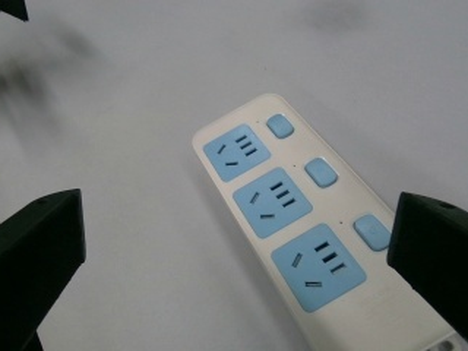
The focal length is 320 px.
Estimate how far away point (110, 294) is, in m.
0.210
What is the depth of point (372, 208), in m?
0.163
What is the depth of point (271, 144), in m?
0.199
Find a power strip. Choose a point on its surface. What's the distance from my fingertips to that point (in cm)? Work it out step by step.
Where the fingertips would meet: pixel (227, 193), depth ≈ 11.2 cm
Power strip: pixel (313, 218), depth ≈ 16.8 cm
Ahead = object depth - fingertip depth = 16.8 - 11.2 = 5.6 cm
Right of the fingertips ≈ 5.0 cm
Down from the fingertips ≈ 1.6 cm
Distance = sqrt(ahead^2 + right^2 + down^2) = sqrt(5.6^2 + 5.0^2 + 1.6^2) = 7.7 cm
